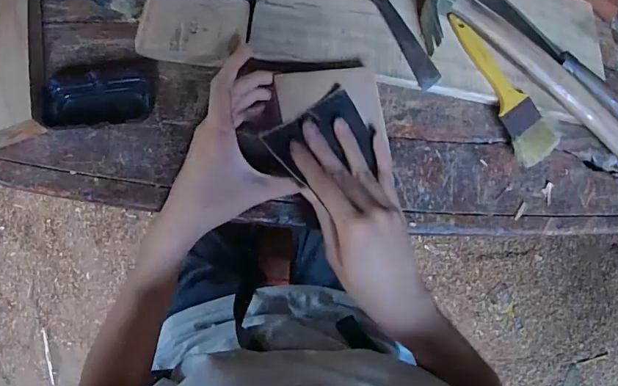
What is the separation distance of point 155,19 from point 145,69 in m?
0.054

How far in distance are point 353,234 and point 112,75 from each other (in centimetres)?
27.2

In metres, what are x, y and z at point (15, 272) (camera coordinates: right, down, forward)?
(-0.867, 0.283, 1.147)

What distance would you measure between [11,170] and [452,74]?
0.449 m

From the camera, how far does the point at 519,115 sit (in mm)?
419

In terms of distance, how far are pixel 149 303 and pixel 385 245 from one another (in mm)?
210

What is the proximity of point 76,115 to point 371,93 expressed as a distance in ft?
0.910

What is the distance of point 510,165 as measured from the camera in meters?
0.439

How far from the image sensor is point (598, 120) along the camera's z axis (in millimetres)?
424

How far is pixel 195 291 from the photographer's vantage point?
2.068 feet

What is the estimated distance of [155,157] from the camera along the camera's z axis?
1.295 ft

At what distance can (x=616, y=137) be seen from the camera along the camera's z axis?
426 millimetres

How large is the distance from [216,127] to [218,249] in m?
0.366

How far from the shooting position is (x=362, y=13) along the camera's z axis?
424mm

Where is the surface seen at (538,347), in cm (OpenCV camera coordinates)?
(79.8, 55.9, 134.4)

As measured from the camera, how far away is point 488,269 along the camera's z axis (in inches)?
53.08

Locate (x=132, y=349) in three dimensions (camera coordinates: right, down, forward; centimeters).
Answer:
(-16.2, 15.8, 39.4)

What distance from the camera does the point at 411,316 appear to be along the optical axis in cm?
34.5
